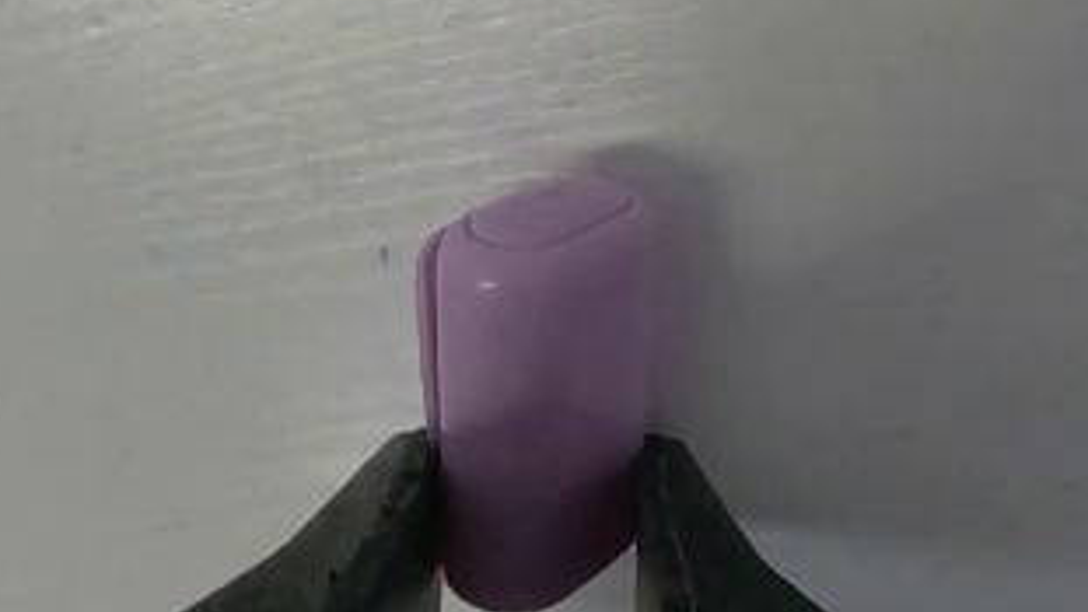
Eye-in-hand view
The span of the pale purple highlighter from edge to edge is 2.2 cm.
The estimate for the length of the pale purple highlighter is 4.4 cm.
In this image, the depth of the pale purple highlighter is roughly 12.6 cm.
